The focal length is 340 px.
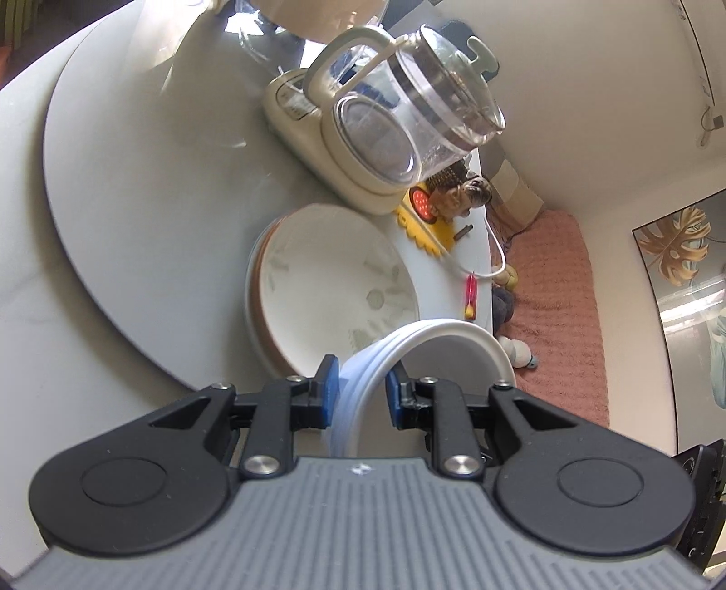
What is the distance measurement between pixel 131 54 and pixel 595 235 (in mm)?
2199

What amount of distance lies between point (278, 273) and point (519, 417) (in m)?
0.24

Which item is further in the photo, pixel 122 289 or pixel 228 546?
pixel 122 289

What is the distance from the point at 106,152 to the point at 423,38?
12.34 inches

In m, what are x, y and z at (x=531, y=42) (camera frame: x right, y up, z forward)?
(0.784, 1.132, 1.123)

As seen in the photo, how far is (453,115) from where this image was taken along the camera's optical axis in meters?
0.29

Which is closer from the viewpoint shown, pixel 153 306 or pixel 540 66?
pixel 153 306

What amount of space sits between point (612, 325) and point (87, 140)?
6.440 feet

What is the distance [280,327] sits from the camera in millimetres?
260

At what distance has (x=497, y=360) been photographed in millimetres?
176

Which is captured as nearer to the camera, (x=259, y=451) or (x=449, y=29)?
(x=259, y=451)

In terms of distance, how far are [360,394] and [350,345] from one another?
0.19 m

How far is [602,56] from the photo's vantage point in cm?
102.7

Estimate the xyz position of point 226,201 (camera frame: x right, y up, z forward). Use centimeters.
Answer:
(-12.9, 8.3, 30.3)

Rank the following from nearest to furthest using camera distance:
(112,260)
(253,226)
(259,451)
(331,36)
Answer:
(259,451) → (112,260) → (253,226) → (331,36)

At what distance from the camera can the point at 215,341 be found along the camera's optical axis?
0.853ft

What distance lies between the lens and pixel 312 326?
298mm

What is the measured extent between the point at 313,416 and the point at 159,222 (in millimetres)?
238

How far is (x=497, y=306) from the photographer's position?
129.8 centimetres

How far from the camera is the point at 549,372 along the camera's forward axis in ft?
4.37

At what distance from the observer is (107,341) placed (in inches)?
8.23

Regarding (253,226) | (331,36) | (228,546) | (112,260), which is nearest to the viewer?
(228,546)

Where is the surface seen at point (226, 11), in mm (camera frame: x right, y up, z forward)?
(-203, 415, 356)
